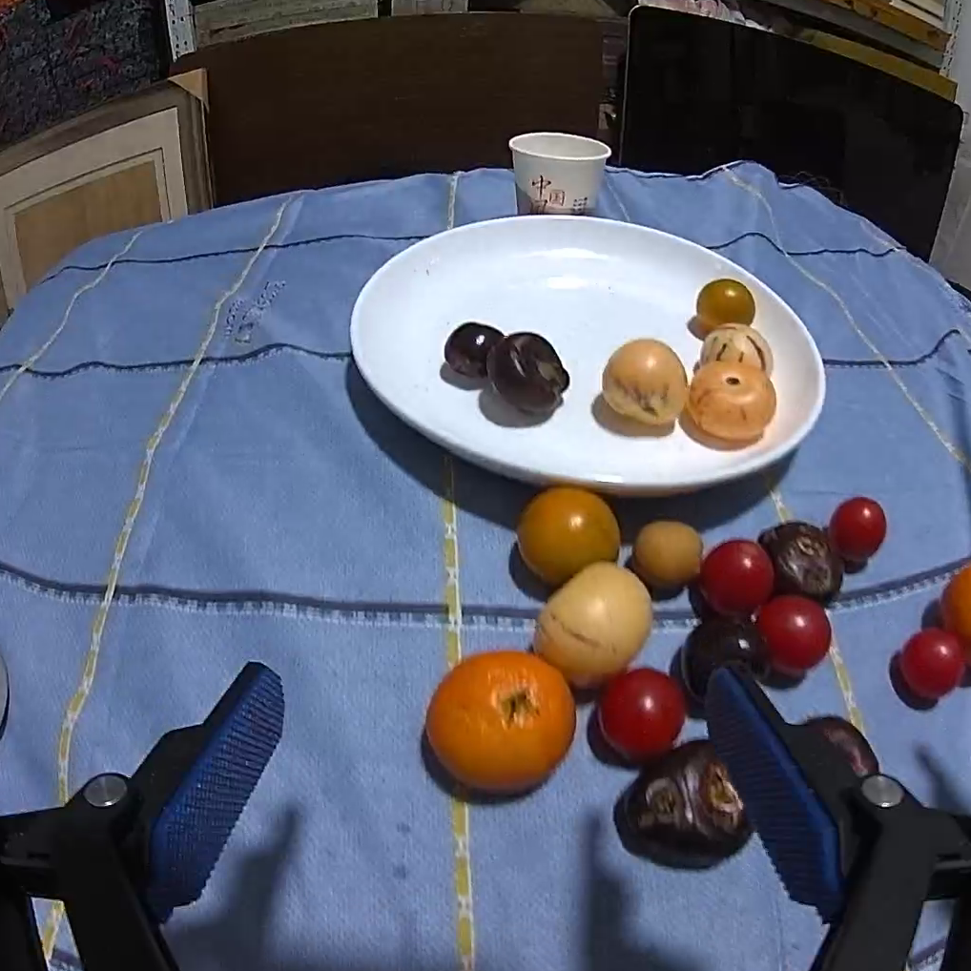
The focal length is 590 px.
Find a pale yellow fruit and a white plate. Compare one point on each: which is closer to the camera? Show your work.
Pale yellow fruit: at (594, 625), depth ≈ 17.7 cm
White plate: at (594, 284), depth ≈ 36.4 cm
Comparison: 17.7 < 36.4
Closer to the camera: pale yellow fruit
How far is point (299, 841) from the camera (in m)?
0.164
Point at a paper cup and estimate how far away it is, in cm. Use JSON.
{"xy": [557, 168], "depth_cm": 34.3}
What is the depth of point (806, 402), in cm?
25.9
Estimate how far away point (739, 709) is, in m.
0.095
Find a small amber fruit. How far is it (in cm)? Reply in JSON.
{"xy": [732, 401], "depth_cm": 25.0}
